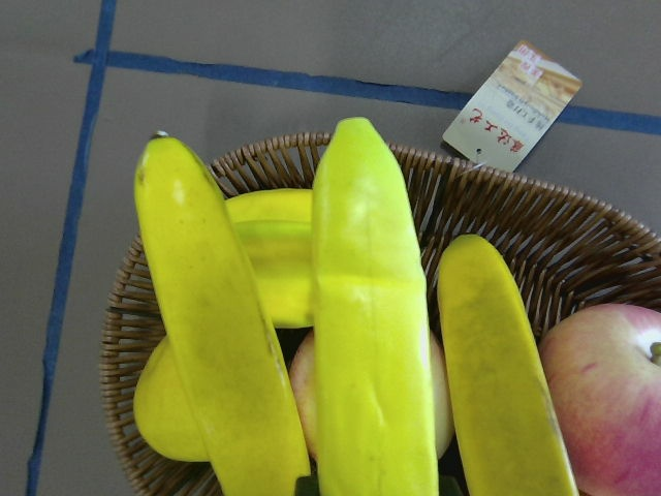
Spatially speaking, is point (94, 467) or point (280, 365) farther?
point (94, 467)

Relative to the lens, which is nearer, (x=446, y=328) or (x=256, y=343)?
(x=256, y=343)

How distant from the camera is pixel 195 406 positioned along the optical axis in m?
0.173

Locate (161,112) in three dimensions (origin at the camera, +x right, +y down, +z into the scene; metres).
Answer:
(-0.104, -0.082, 0.292)

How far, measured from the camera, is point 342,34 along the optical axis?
28.0 centimetres

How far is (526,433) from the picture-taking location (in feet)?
0.572

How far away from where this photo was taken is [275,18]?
0.285m

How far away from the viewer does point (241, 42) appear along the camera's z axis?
0.287m

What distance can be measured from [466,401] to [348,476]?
0.089m

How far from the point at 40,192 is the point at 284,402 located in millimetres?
229

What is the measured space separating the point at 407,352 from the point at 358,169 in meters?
0.050

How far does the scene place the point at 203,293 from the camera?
0.173 metres

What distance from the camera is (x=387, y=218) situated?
12.7 cm

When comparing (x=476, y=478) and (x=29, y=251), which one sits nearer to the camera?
(x=476, y=478)

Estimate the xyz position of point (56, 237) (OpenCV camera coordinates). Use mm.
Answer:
(-173, -6, 299)

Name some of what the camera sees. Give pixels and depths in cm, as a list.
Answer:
- red apple (609,392): 18.0 cm

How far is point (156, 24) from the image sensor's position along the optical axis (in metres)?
0.293

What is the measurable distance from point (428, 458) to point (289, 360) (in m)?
0.101
